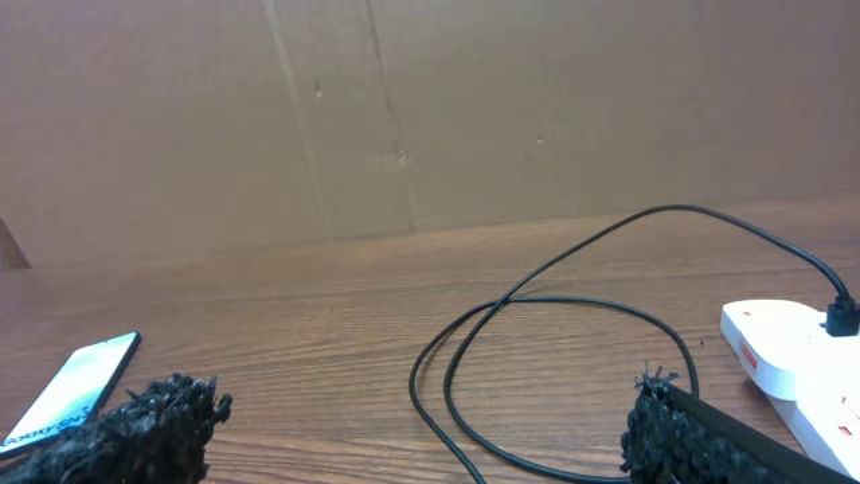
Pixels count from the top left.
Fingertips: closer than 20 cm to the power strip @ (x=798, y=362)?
no
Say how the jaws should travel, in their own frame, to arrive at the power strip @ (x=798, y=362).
It's 220 mm right, 101 mm down and 133 mm forward.
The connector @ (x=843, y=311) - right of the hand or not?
yes
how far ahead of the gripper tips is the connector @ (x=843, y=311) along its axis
140 mm along the approach axis.
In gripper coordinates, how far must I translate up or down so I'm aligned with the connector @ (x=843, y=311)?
For the arm to point straight at the connector @ (x=843, y=311), its up/down shift in the gripper's own frame is 70 mm down.
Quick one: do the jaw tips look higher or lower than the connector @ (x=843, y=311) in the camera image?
In the camera image, the jaw tips appear lower than the connector @ (x=843, y=311).
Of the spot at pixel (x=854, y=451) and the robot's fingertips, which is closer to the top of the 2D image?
The robot's fingertips are closer to the top edge than the spot at pixel (x=854, y=451).
